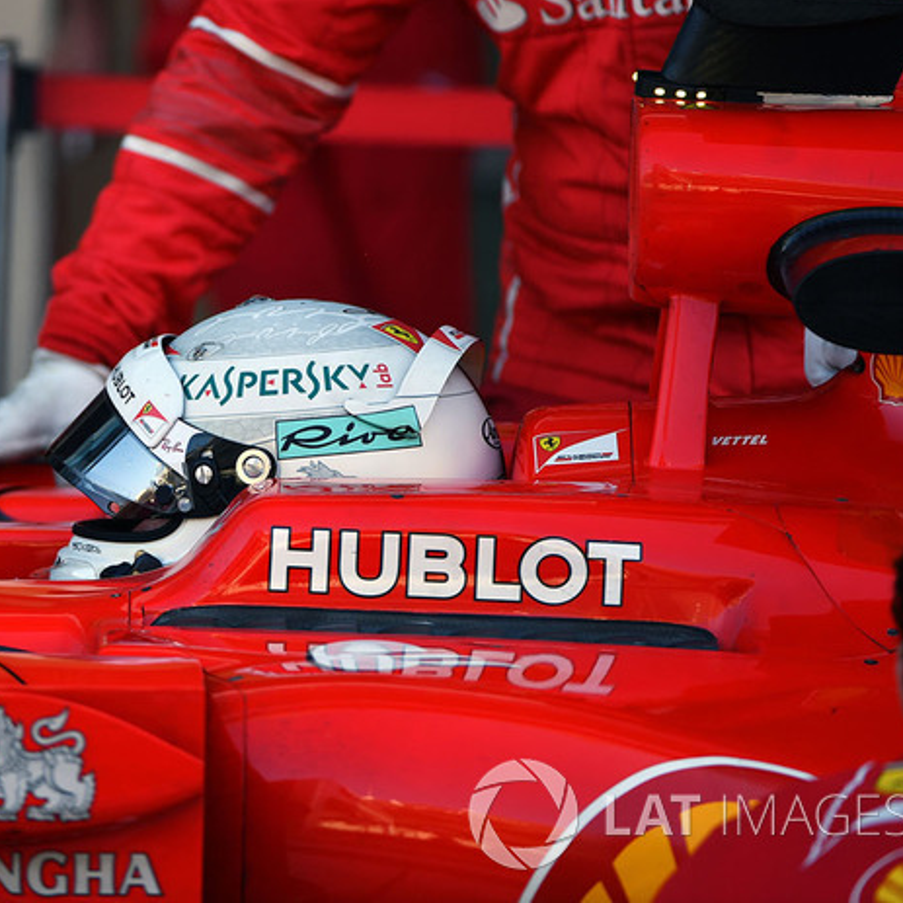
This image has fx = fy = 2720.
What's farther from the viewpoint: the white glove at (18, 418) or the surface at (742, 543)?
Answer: The white glove at (18, 418).
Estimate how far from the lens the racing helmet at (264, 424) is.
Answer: 188.0 centimeters.
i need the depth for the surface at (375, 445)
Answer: 187.9 centimeters.
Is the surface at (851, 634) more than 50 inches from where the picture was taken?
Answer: Yep.
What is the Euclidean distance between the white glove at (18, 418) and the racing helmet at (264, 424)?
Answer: 49.0 centimeters.
